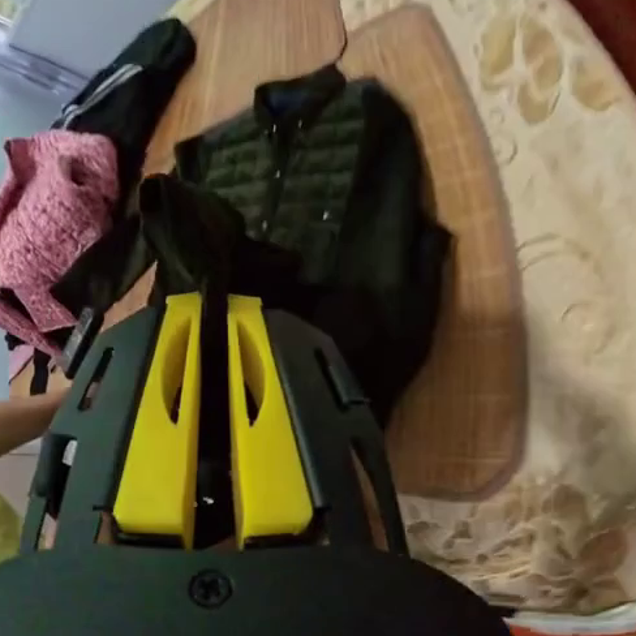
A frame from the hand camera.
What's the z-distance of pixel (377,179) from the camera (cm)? Approx. 46.3 centimetres.
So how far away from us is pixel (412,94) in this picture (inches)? Approx. 18.9 inches.
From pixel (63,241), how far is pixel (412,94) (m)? Approx. 0.848 metres.
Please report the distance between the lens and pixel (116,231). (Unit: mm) Approx. 821 millimetres.
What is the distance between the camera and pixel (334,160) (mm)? Approx. 527 millimetres.
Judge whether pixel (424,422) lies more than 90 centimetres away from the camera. No.
